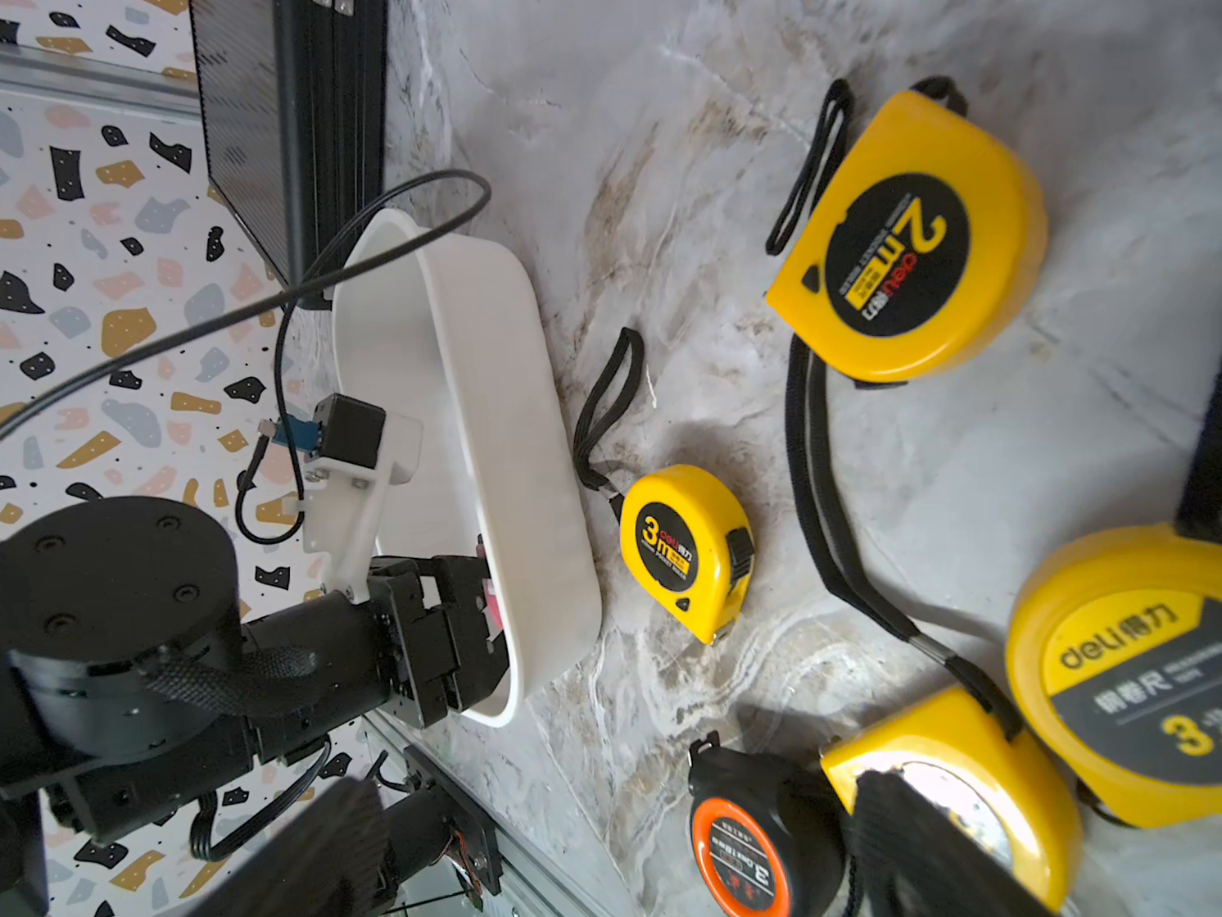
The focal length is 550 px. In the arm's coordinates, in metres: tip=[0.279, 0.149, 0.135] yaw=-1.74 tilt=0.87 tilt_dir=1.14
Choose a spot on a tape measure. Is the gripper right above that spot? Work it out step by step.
Tape measure: at (1202, 684)
Going straight down, the gripper lands at: (920, 594)
Gap right in the picture ≈ 0.061 m
Gap up in the picture ≈ 0.011 m (as if seen from straight overhead; perspective puts the point's pixel below the landing spot)
Picture right, in the arm's axes = (cos(yaw), sin(yaw)) = (cos(-1.74), sin(-1.74)) = (-0.168, -0.986)
Picture up, in the arm's axes = (-sin(yaw), cos(yaw)) = (0.986, -0.168)
Move = gap right × picture right + gap up × picture up = 0.061 × (-0.168, -0.986) + 0.011 × (0.986, -0.168) = (0.001, -0.062) m
New position = tip + move = (0.279, 0.149) + (0.001, -0.062) = (0.280, 0.087) m
Length of the move = √(0.001² + (-0.062)²) = 0.062 m
Lined up (within 0.02 m)? 0.062 ≥ 0.02, so no
